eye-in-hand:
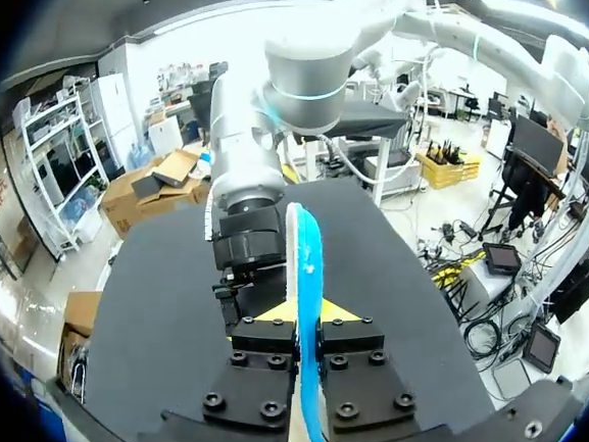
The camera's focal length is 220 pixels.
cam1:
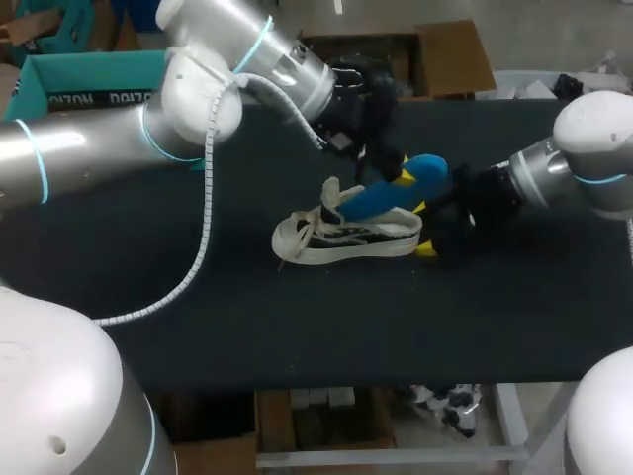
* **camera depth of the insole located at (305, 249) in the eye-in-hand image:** 3.6 inches
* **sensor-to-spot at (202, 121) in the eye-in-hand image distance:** 109.6 inches
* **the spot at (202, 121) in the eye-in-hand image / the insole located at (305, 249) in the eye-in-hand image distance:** 133.0 inches
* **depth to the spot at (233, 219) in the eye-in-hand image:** 9.1 inches
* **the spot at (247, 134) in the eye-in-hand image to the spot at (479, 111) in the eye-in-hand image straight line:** 286.6 inches
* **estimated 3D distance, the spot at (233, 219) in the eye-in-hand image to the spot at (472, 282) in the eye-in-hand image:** 41.8 inches
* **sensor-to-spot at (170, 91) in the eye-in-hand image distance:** 131.2 inches
